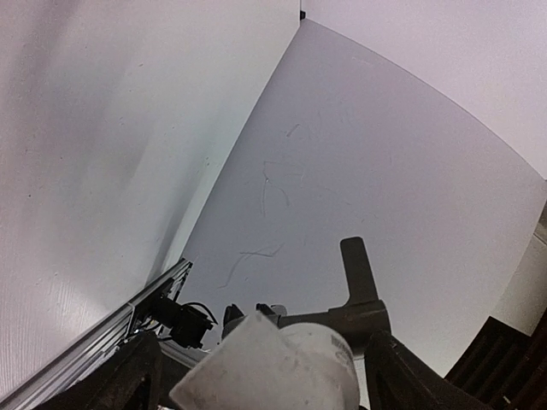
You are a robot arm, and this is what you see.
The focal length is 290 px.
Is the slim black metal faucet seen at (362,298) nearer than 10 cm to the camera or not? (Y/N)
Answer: N
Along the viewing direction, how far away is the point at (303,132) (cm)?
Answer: 71.1
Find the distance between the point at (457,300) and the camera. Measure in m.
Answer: 0.716
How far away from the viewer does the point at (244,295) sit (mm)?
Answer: 767
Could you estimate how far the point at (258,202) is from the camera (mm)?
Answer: 738
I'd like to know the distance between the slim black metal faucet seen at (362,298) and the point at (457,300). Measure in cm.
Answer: 82.1
